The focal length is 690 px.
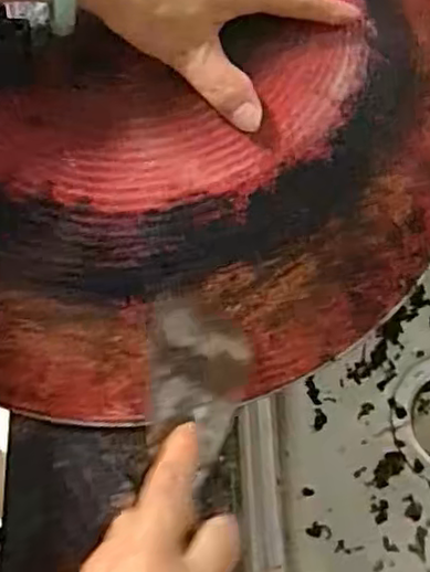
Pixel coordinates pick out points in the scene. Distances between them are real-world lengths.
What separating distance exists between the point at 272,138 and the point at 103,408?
0.18 m

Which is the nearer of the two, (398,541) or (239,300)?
(239,300)

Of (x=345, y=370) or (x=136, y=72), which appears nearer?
(x=136, y=72)

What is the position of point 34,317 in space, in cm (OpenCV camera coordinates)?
(-9.6, 1.4, 40.1)

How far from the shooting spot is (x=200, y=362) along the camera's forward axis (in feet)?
1.22

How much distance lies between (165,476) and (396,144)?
230mm

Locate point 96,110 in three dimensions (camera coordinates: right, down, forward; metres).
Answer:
(-0.062, -0.092, 0.360)

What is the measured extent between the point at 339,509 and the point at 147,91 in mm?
417

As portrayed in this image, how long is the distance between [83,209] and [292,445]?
1.111 feet

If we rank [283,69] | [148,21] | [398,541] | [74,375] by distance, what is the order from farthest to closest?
[398,541] > [74,375] > [283,69] > [148,21]

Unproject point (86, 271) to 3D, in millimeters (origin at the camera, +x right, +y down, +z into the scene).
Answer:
(-67, -10, 384)

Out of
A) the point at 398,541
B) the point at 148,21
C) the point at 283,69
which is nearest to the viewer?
the point at 148,21

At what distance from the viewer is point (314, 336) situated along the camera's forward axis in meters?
0.42

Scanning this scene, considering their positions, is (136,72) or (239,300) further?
(239,300)

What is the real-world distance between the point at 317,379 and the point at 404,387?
8.0cm

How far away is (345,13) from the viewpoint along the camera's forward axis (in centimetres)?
37.5

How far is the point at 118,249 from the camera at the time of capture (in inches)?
14.86

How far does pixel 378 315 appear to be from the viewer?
437 millimetres

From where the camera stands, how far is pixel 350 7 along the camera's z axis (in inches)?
14.89

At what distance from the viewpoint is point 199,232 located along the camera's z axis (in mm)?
377

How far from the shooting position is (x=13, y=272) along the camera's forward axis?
1.283 ft

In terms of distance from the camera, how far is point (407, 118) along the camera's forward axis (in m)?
0.41

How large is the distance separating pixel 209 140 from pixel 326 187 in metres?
0.07
